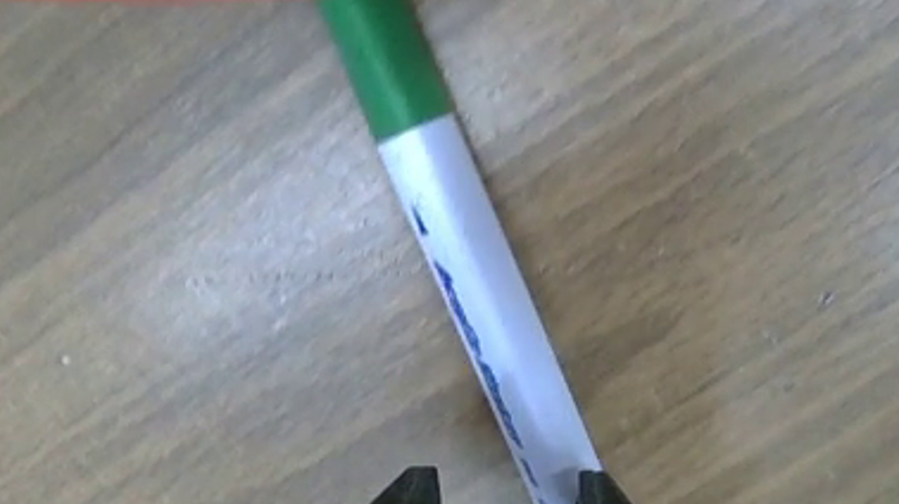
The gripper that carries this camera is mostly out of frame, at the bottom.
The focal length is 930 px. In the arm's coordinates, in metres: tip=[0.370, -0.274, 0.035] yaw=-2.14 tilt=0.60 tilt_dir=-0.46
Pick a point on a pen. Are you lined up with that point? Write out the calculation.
Pen: at (374, 20)
Where the gripper would land if lowered straight down: (513, 468)
Offset right in the picture: about -0.019 m
Offset up in the picture: about 0.072 m
Picture right, in the arm's axes = (cos(yaw), sin(yaw)) = (cos(-2.14), sin(-2.14)) = (-0.539, -0.842)
Picture up, in the arm's axes = (-sin(yaw), cos(yaw)) = (0.842, -0.539)
Move = offset right * picture right + offset up * picture up = -0.019 * (-0.539, -0.842) + 0.072 * (0.842, -0.539) = (0.071, -0.023) m
New position = tip + move = (0.370, -0.274) + (0.071, -0.023) = (0.441, -0.297) m
Length of the move = sqrt(0.071^2 + (-0.023)^2) = 0.075 m
Lined up (within 0.02 m)? 0.075 >= 0.02, so no
